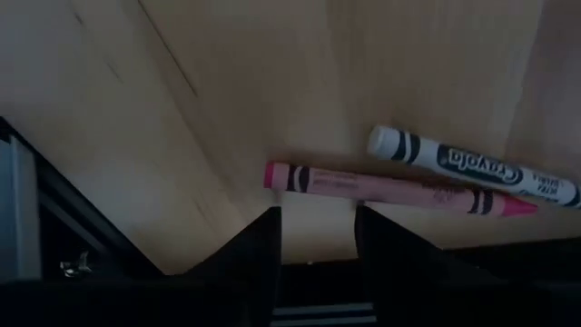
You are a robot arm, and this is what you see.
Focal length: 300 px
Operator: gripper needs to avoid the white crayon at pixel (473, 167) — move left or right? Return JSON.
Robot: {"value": "left"}
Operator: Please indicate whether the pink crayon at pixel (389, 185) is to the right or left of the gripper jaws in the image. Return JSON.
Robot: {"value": "right"}
